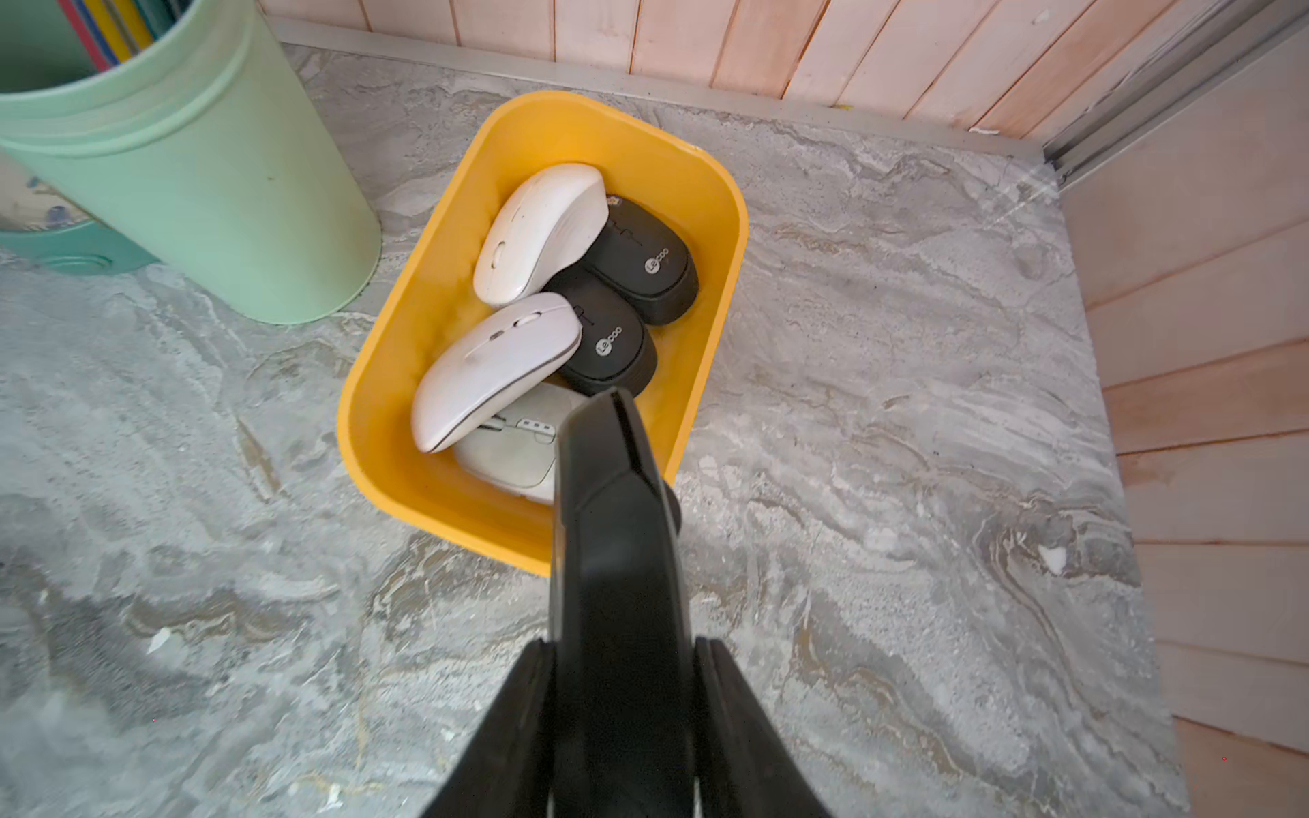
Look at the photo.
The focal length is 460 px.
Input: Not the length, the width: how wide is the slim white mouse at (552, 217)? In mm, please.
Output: About 55 mm.
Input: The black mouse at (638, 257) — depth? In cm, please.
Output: The camera is 29.3 cm from the black mouse at (638, 257).
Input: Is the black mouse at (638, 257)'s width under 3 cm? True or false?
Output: False
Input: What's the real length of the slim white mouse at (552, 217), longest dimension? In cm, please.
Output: Probably 10.4 cm.
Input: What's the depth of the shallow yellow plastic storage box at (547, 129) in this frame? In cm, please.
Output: Around 28.6 cm.
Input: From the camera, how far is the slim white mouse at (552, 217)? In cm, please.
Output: The depth is 27.0 cm.
